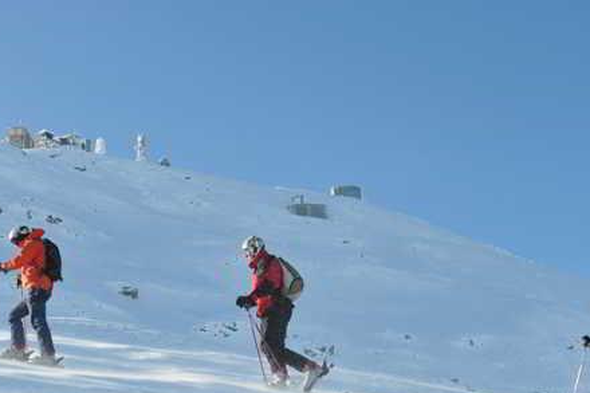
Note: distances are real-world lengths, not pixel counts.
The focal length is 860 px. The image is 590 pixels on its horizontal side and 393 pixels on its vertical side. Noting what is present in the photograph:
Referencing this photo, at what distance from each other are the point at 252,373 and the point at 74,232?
20300 mm

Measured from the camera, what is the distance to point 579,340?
25809mm

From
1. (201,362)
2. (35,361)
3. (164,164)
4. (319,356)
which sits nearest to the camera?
(35,361)

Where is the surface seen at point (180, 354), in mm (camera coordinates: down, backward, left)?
(2373, -12808, 1717)

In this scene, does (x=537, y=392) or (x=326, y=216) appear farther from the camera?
(x=326, y=216)

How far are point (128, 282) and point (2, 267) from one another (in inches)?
571

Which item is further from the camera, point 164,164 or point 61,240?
point 164,164

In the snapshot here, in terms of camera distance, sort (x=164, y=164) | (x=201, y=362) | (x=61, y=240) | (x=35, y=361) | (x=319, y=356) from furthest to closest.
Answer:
(x=164, y=164), (x=61, y=240), (x=319, y=356), (x=201, y=362), (x=35, y=361)

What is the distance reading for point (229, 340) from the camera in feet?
66.8

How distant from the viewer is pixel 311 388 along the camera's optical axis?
1011cm

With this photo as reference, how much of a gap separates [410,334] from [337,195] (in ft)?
84.2

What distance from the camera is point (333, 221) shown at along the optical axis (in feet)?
130

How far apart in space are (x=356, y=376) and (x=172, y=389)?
496cm

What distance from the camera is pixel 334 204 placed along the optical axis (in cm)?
4450

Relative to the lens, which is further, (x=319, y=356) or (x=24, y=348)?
(x=319, y=356)

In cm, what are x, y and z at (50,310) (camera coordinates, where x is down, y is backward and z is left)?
(268, -2018, 574)

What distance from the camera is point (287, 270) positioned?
1047 centimetres

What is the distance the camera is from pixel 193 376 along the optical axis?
9970 mm

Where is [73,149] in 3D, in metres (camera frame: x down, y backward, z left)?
(-2.57, -47.57, 12.19)

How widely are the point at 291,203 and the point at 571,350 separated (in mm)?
20072

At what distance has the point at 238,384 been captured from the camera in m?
9.55

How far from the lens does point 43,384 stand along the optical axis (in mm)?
7520

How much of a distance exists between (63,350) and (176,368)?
7.56ft
